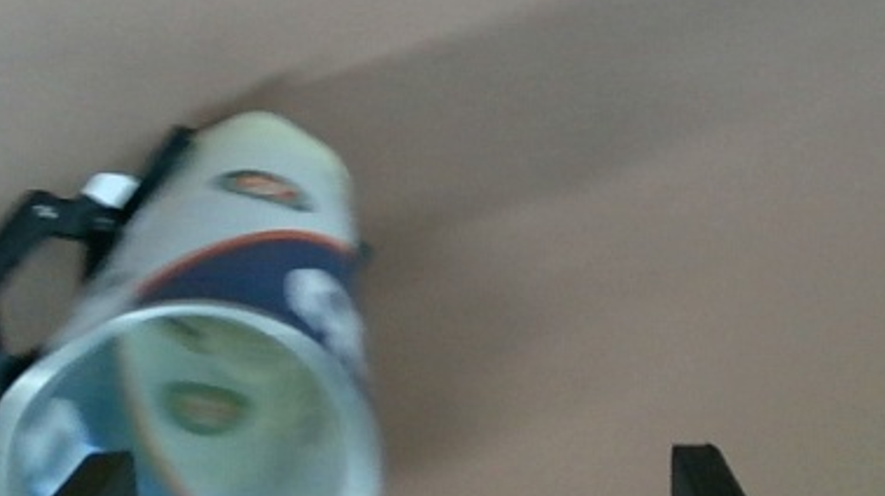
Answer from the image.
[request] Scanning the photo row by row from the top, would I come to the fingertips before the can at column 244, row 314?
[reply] No.
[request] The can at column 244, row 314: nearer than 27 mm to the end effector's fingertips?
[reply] No.
